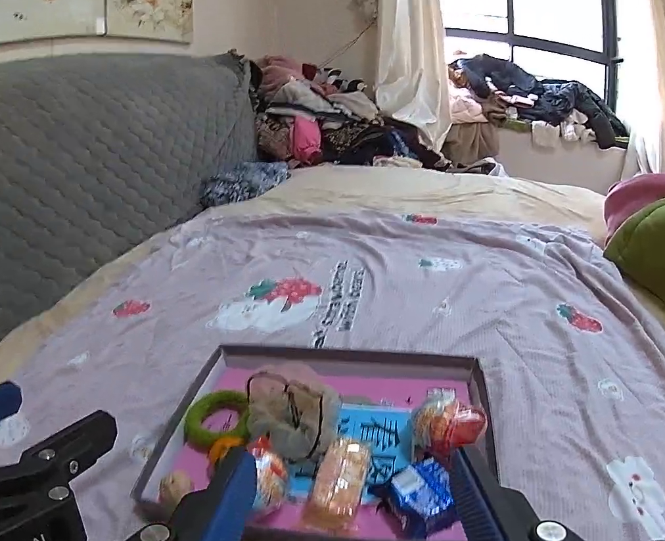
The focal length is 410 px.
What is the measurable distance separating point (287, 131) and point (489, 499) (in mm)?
1863

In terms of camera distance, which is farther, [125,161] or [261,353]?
[125,161]

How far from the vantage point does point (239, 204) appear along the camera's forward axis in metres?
1.26

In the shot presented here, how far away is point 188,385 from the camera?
0.44 metres

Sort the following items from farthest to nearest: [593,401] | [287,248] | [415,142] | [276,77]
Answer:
[415,142] > [276,77] > [287,248] > [593,401]

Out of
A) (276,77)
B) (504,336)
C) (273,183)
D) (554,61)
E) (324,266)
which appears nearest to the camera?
(504,336)

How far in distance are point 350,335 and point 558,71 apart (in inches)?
131.30

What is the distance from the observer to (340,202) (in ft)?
3.81

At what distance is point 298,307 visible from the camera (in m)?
0.58

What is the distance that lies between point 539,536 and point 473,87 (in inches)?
115.96

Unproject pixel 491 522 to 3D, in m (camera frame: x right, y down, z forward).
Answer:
(0.034, 0.052, 0.068)

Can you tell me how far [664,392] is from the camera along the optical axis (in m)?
0.35

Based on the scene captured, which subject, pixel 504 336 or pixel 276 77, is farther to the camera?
pixel 276 77

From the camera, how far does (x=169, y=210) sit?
3.826 ft

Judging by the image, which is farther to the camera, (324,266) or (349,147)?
(349,147)

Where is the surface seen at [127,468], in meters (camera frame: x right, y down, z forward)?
(-0.205, 0.181, 0.322)

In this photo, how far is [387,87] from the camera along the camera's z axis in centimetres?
226.9

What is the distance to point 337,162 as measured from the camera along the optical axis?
1856mm

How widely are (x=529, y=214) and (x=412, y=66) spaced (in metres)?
1.61

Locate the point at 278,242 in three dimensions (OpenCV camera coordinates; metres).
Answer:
(-0.111, -0.058, 0.826)

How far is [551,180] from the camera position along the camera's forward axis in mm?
2471

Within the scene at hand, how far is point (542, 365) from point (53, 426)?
59.7 centimetres

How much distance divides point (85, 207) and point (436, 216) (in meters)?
0.87
